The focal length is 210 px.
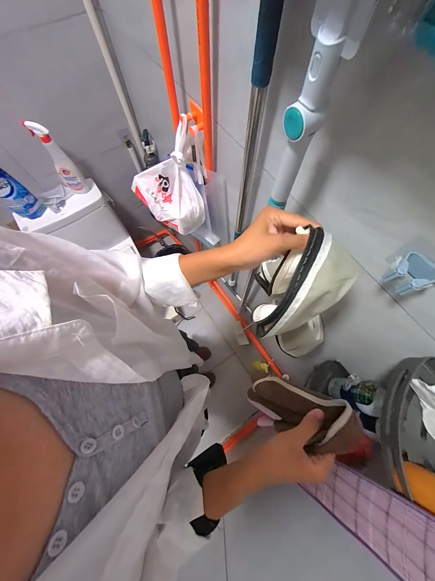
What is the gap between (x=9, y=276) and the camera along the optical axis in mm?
169

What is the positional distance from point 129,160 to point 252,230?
1122 mm

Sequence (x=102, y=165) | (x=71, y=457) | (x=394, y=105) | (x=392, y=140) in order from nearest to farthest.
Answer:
1. (x=71, y=457)
2. (x=394, y=105)
3. (x=392, y=140)
4. (x=102, y=165)

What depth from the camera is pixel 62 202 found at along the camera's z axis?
0.95 metres

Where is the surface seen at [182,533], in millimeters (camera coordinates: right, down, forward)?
(-46, 322, 276)

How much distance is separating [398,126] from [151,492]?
479 mm

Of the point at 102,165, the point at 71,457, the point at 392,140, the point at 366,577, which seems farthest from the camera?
the point at 102,165

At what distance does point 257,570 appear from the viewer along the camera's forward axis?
0.45 metres

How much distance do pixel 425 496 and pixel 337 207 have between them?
1.376 ft

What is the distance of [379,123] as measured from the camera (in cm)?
24.4

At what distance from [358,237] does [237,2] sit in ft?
1.32

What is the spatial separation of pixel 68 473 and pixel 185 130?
2.243 ft

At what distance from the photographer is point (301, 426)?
27.8 centimetres

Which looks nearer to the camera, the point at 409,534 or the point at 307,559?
the point at 409,534

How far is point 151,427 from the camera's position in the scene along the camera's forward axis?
24.2 centimetres

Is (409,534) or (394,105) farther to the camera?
(409,534)

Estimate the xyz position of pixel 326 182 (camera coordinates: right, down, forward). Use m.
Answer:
(0.178, -0.176, 0.339)

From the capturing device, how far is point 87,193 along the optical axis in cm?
99.5

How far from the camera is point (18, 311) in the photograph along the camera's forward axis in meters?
0.15

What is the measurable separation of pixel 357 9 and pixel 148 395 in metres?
0.40

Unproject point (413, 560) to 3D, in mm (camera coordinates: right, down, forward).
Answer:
(237, 325, 251)

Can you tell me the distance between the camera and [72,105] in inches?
31.25

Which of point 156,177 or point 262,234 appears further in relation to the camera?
point 156,177
